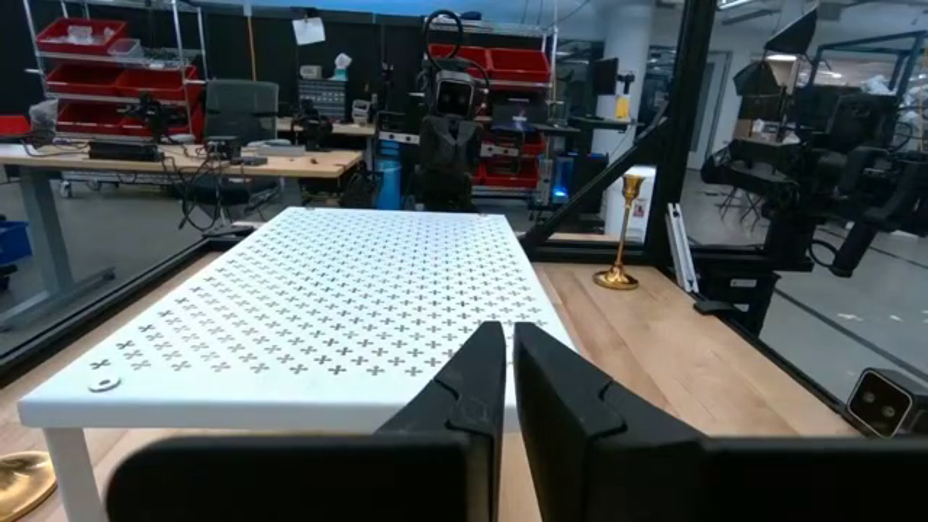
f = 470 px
Tell me whether the jaws would still fall short of the perforated white rack at pixel (305, 335) once pushed 5 inches along their axis. (yes/no) No
How far left/right must the TCP travel to sit in line with the perforated white rack at pixel (305, 335)? 3.5 inches left
